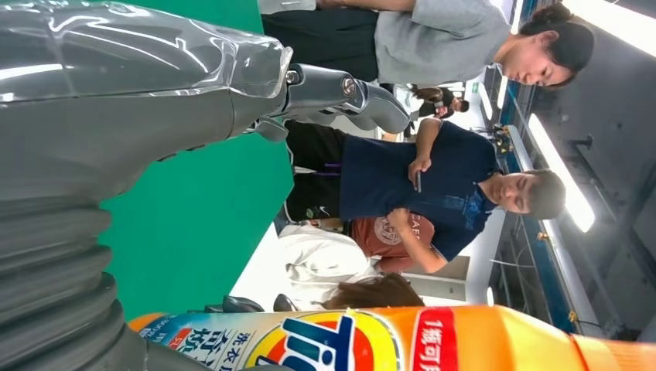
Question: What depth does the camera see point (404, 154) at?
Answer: 1.40 metres

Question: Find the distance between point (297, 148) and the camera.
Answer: 1.43 metres

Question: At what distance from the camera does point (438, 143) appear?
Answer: 1.37 metres

